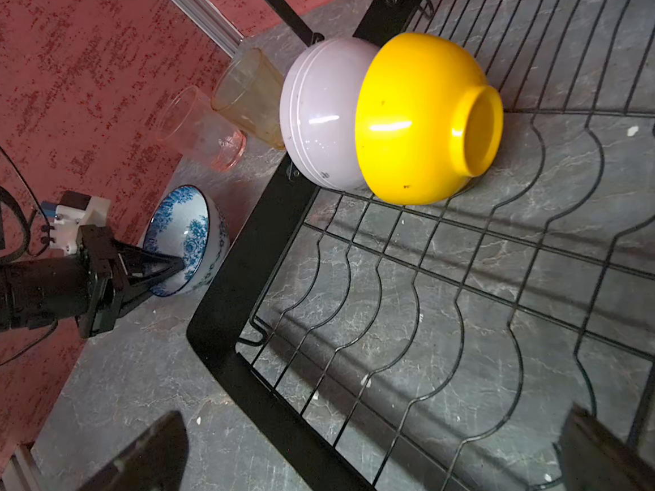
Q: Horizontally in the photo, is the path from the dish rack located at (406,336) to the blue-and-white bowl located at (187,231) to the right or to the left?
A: left
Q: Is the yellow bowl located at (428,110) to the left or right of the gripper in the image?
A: right
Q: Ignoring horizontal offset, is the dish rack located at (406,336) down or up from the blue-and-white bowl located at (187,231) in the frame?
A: down
